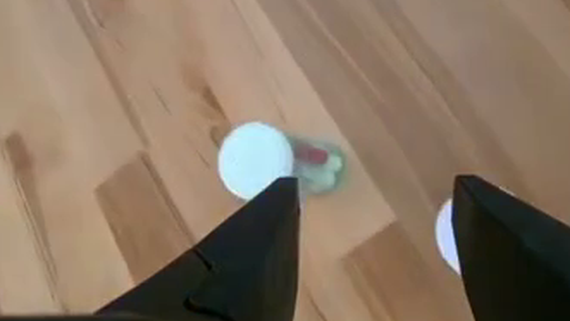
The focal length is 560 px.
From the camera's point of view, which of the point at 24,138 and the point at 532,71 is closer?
the point at 532,71

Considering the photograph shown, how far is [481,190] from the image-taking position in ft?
0.31

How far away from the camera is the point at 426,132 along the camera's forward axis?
0.23 m

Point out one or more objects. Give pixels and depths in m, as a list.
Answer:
- bottle (271,161): 0.193 m

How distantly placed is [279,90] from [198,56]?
0.05m

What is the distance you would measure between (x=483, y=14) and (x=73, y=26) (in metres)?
0.23

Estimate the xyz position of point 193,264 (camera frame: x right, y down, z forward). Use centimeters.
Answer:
(-1.1, 1.3, 7.3)

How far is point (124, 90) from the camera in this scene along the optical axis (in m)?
0.30

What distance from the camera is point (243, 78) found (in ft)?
0.88

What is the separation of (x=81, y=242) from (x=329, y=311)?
0.14 m

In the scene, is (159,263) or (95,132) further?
(95,132)

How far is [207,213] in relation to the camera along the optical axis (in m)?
0.28

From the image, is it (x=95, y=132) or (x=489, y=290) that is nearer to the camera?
(x=489, y=290)

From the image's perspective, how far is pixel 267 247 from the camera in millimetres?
77

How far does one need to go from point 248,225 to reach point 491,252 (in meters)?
0.04

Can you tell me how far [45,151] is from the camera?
1.064 feet

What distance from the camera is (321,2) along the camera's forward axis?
9.94 inches

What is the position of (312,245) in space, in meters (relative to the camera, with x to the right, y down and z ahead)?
(0.013, 0.037, 0.250)
